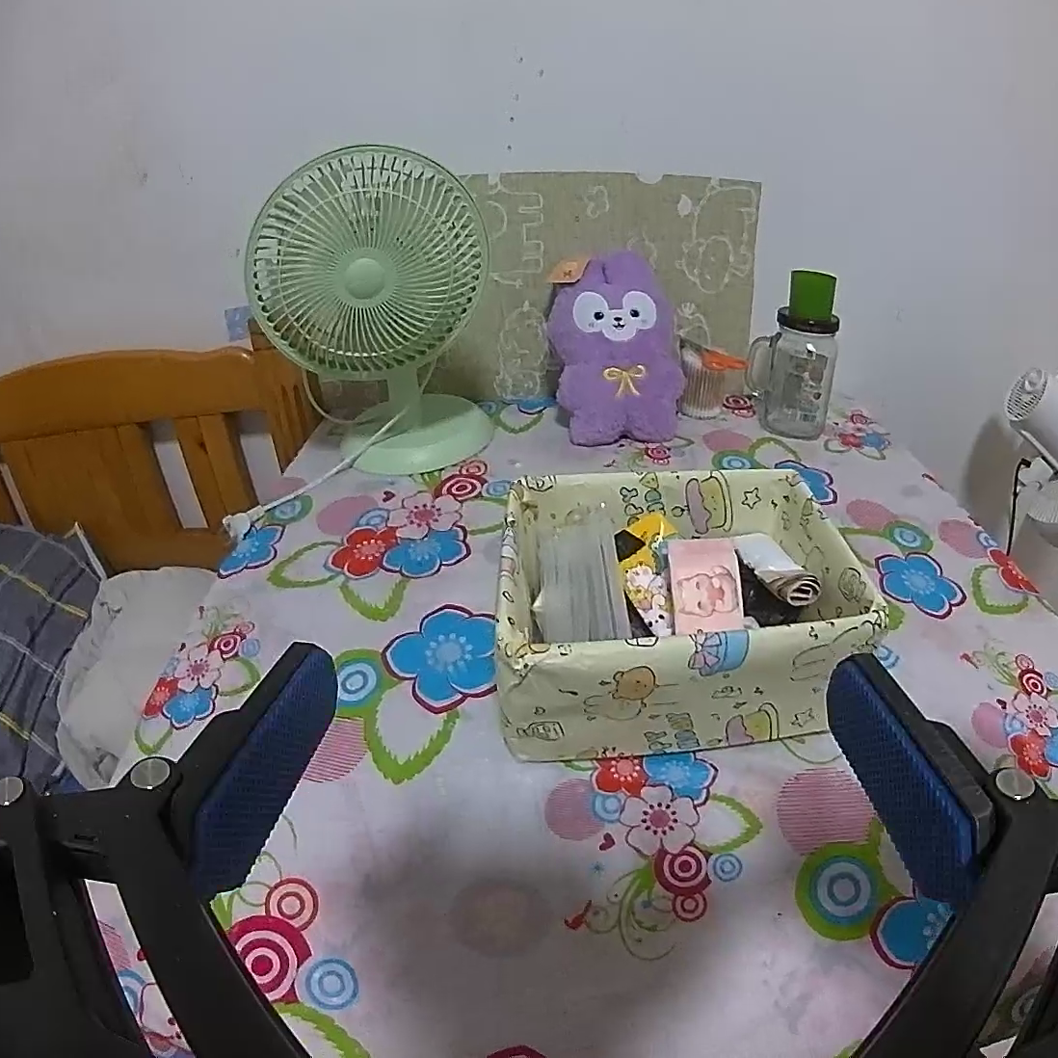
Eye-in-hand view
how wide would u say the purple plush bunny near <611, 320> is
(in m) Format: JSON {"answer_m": 0.127}
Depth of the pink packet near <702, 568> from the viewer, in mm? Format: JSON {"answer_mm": 320}
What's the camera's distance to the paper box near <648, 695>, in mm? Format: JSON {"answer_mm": 262}
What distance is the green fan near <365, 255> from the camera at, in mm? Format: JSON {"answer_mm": 432}
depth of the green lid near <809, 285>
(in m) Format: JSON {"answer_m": 0.574}
